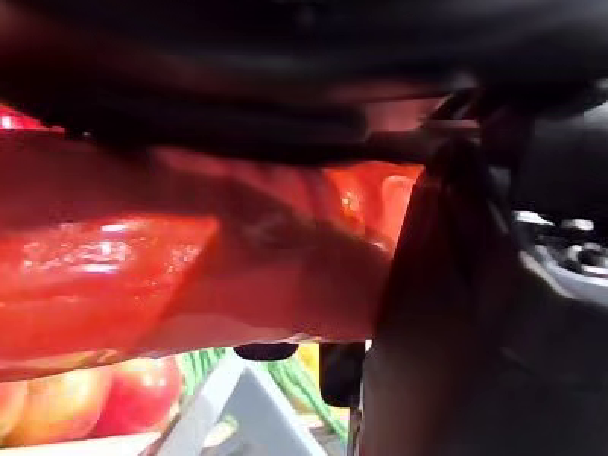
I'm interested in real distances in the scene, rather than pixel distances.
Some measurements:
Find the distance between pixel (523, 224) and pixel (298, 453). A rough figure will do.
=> Roughly 22cm in a straight line.
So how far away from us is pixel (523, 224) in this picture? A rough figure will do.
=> Somewhere near 5cm.
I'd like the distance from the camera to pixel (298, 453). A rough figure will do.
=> 23cm, roughly.
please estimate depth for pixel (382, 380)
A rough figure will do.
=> Depth: 7cm.
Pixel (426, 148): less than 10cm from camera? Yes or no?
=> yes
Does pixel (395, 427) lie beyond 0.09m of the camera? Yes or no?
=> no
